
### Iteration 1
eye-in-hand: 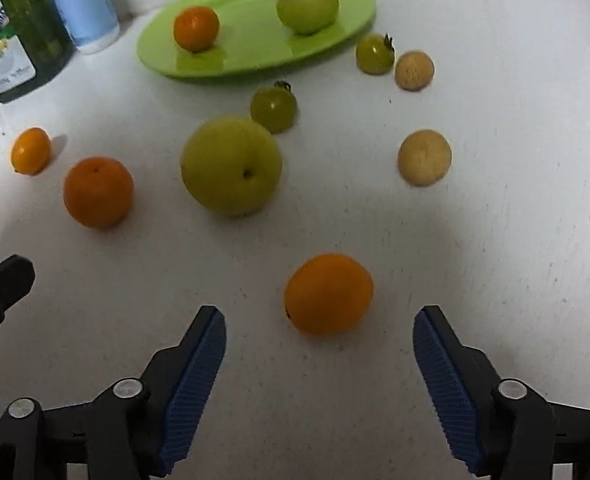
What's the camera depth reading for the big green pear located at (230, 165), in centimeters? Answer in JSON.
{"estimate_cm": 17}
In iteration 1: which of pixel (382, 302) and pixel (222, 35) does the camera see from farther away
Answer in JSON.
{"estimate": "pixel (222, 35)"}
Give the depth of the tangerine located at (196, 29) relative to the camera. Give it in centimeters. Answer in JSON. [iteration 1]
{"estimate_cm": 28}

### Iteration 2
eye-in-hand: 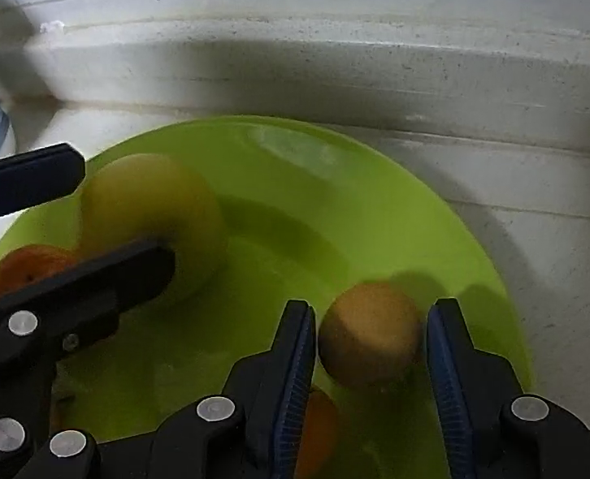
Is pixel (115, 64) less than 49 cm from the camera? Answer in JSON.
{"estimate": true}

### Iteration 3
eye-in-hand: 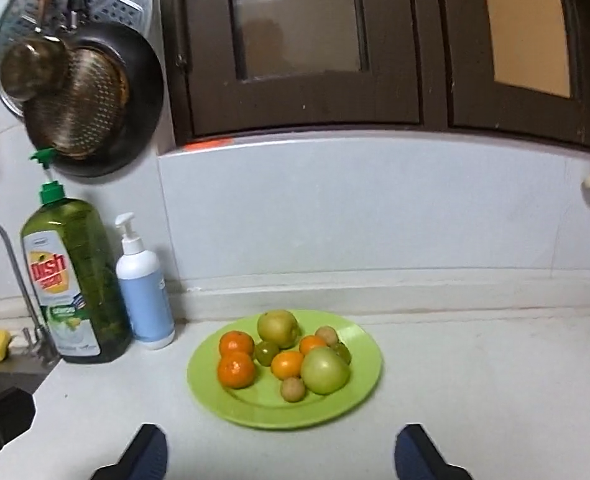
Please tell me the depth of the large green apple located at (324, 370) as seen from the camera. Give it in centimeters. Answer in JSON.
{"estimate_cm": 36}
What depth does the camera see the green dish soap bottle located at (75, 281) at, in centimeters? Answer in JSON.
{"estimate_cm": 42}
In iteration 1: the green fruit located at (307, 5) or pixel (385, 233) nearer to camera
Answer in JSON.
{"estimate": "pixel (385, 233)"}
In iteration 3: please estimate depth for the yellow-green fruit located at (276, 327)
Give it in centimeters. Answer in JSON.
{"estimate_cm": 45}
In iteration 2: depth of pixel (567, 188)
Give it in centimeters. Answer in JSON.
{"estimate_cm": 16}
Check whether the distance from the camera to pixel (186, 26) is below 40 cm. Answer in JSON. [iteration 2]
{"estimate": true}
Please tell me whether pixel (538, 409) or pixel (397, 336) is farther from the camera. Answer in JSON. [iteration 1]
{"estimate": "pixel (397, 336)"}
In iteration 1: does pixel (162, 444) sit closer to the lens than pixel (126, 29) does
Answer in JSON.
{"estimate": true}
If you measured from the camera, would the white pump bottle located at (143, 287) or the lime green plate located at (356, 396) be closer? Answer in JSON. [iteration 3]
{"estimate": "lime green plate"}
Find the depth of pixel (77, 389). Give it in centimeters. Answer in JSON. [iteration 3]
{"estimate_cm": 41}
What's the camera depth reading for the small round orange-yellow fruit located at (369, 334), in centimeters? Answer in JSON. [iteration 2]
{"estimate_cm": 11}
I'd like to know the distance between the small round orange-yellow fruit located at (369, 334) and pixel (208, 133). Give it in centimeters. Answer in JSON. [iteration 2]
{"estimate_cm": 11}
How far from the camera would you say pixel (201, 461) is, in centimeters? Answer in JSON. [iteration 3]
{"estimate_cm": 30}
